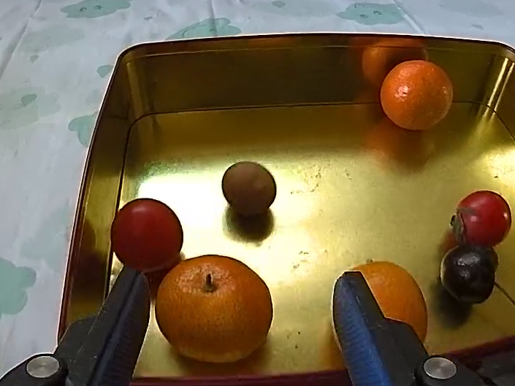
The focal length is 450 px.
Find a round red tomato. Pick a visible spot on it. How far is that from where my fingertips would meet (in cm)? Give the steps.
Where the fingertips would meet: pixel (239, 279), depth ≈ 13.1 cm
Round red tomato: pixel (145, 228), depth ≈ 17.3 cm
Ahead = object depth - fingertip depth = 17.3 - 13.1 = 4.2 cm
Right of the fingertips ≈ -3.7 cm
Down from the fingertips ≈ -0.9 cm
Total distance = √(ahead² + right² + down²) = √(4.2² + (-3.7)² + (-0.9)²) = 5.7 cm
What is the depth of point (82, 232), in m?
0.149
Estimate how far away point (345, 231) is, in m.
0.204
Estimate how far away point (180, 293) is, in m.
0.148
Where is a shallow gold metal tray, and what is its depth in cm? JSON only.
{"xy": [364, 187], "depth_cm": 22.3}
